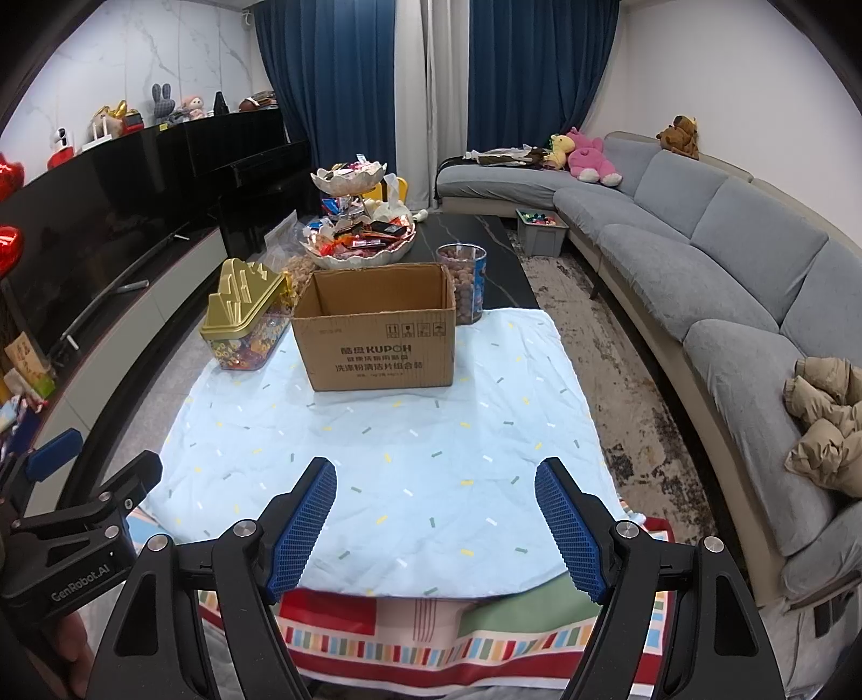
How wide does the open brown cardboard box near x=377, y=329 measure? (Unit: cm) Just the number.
23.1

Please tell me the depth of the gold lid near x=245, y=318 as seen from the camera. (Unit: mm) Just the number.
521

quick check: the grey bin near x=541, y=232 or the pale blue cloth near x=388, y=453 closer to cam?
pale blue cloth

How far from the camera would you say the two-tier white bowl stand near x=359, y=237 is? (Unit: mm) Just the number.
706

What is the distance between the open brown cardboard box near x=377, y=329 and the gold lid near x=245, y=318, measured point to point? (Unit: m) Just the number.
0.274

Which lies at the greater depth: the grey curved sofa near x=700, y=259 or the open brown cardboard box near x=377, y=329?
grey curved sofa

